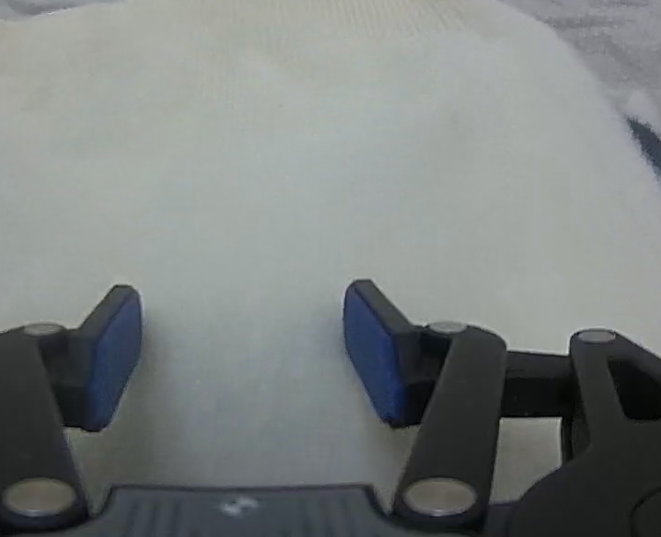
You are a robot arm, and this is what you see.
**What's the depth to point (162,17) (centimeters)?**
About 35.7 centimeters from the camera.

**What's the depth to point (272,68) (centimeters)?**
About 30.8 centimeters from the camera.

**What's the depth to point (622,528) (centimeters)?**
About 5.7 centimeters from the camera.

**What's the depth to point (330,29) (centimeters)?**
About 33.1 centimeters from the camera.

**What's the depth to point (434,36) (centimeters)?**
About 31.1 centimeters from the camera.

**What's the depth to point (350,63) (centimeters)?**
About 30.2 centimeters from the camera.

